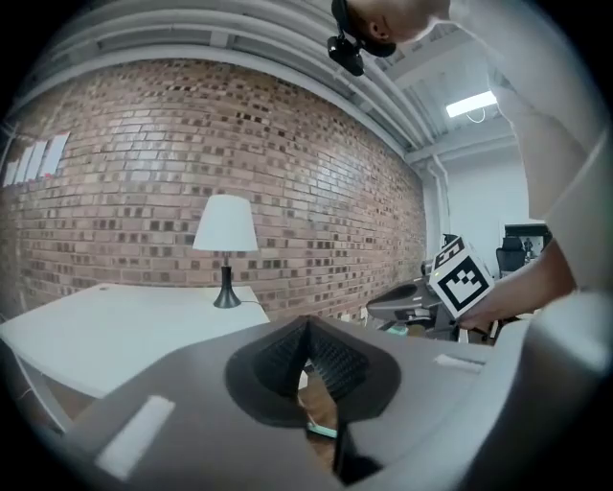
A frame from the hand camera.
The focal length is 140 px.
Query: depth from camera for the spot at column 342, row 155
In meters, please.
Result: It's 1.128 m away.
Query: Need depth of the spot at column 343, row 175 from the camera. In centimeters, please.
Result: About 112.1 cm.
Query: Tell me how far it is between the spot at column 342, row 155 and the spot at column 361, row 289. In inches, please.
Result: I'd say 47.0 in.
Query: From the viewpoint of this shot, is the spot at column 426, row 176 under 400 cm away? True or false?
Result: True.
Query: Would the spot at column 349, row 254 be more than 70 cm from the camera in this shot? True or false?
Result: True.
